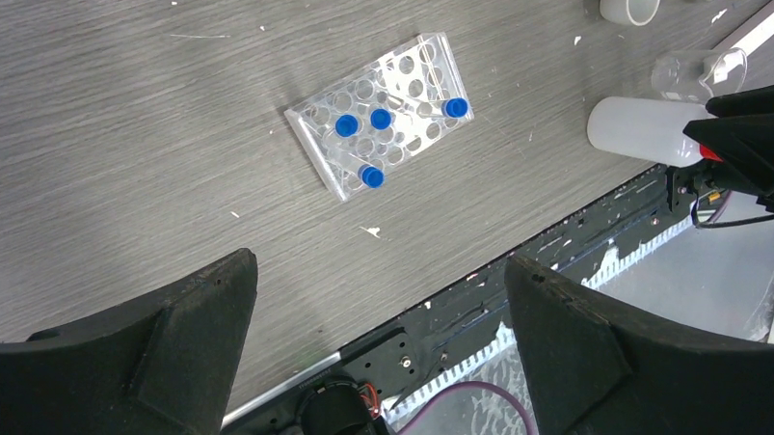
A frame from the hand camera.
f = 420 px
Out of the tiny white cup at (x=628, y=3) and the small blue-capped vial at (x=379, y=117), the one positioned closer to the gripper's fingertips is the small blue-capped vial.
Compared with the white squeeze bottle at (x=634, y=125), the small blue-capped vial sits to the left in the photo.
the depth move for the white squeeze bottle to reach the small blue-capped vial, relative to the camera, is closer
The answer for where the white squeeze bottle is vertically in the image relative to the tiny white cup is down.
